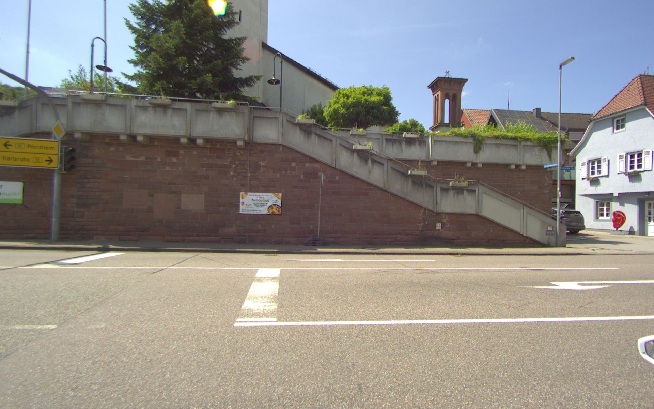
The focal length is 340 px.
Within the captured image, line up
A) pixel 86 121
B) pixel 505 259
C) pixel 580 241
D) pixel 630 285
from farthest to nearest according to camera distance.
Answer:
pixel 580 241 > pixel 86 121 > pixel 505 259 > pixel 630 285

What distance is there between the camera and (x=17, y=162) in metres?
12.1

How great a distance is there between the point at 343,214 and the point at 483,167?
8952 millimetres

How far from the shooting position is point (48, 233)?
507 inches

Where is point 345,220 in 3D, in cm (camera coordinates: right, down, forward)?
(70, 54, 1451)

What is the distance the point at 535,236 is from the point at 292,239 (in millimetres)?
11188

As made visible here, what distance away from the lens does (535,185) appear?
1871 centimetres

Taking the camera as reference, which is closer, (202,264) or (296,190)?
(202,264)

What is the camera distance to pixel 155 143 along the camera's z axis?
13.5 metres

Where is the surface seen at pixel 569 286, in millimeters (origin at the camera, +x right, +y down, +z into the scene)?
(4737, 1510, 6619)

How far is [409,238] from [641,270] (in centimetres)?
770

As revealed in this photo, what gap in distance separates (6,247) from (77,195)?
2.78m

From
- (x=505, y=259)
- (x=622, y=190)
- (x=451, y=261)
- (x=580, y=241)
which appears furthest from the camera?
(x=622, y=190)

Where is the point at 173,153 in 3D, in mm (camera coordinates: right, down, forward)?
(-6312, -2065, 13549)

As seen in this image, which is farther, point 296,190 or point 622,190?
point 622,190

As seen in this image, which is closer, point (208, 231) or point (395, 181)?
point (208, 231)

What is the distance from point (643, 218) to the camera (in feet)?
69.5

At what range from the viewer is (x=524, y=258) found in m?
11.2

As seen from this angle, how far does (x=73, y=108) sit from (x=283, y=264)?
34.2 feet

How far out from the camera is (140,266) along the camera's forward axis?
7745 millimetres

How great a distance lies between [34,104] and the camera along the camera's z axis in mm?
12610

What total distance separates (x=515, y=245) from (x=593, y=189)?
13.9 meters

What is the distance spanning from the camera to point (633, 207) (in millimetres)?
21371
